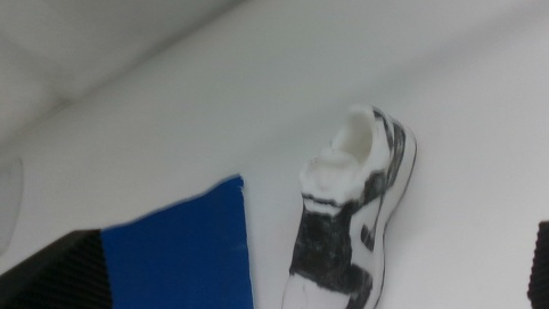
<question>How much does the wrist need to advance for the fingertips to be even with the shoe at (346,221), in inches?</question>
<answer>6.5 inches from the fingertips.</answer>
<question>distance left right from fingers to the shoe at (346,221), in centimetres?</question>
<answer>Something like 1.9 centimetres right.</answer>
